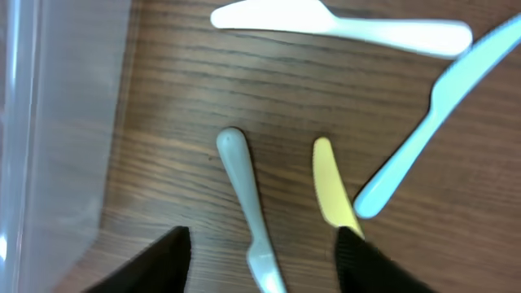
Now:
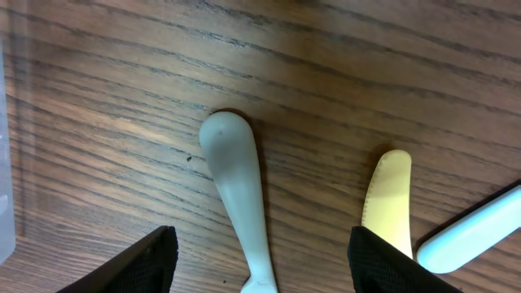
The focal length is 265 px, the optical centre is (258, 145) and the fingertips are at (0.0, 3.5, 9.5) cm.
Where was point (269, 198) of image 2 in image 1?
[259, 179]
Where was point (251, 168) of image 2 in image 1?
[246, 162]
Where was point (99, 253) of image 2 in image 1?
[149, 236]
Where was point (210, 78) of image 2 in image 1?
[220, 111]
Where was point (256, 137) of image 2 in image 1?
[248, 141]
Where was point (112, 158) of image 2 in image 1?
[165, 163]
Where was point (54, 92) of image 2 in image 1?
[137, 128]
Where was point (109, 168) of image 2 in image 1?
[162, 171]
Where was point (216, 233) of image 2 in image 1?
[229, 209]
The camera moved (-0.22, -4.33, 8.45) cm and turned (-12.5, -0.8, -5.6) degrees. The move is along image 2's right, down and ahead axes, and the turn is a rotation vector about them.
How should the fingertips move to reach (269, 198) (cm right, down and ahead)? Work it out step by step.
Same point in image 1: (259, 179)
Lens distortion: small
Without the rotation = (259, 179) rotated by (12.5, 0.8, 5.6) degrees = (262, 121)
Shift in y = 121 - 198 = -77 px
Pixels from centre = 121 - 145 = -24 px
Depth = (focal length * move down - pixels from centre * move ahead) / shift = (265 * (-4.33) - (-24) * 8.45) / (-77) = (-1147.45 - (-202.8)) / (-77) = -944.65 / (-77) = 12.3 cm
Right of the camera = (x - centre x) * depth / focal length = (269 - 258) * 12.3 / 265 = 0.5 cm
Down from the camera = (y - centre y) * depth / focal length = (198 - 145) * 12.3 / 265 = 2.5 cm
Offset = (right, down, depth) - fingertips = (0.5, 2.5, 12.3) - (0.0, 3.5, 9.5) = (0.5, -1.0, 2.8) cm
If I closed now, would that point be between the fingertips? no
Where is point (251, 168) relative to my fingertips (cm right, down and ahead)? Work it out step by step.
Same point in image 1: (246, 162)
Lens distortion: small
Without the rotation = (246, 162) rotated by (12.5, 0.8, 5.6) degrees = (251, 103)
Shift in y = 103 - 168 = -65 px
Pixels from centre = 103 - 145 = -42 px
Depth = (focal length * move down - pixels from centre * move ahead) / shift = (265 * (-4.33) - (-42) * 8.45) / (-65) = (-1147.45 - (-354.9)) / (-65) = -792.55 / (-65) = 12.2 cm
Right of the camera = (x - centre x) * depth / focal length = (251 - 258) * 12.2 / 265 = -0.3 cm
Down from the camera = (y - centre y) * depth / focal length = (168 - 145) * 12.2 / 265 = 1.1 cm
Offset = (right, down, depth) - fingertips = (-0.3, 1.1, 12.2) - (0.0, 3.5, 9.5) = (-0.3, -2.4, 2.7) cm
If I closed now, would that point be between the fingertips? no
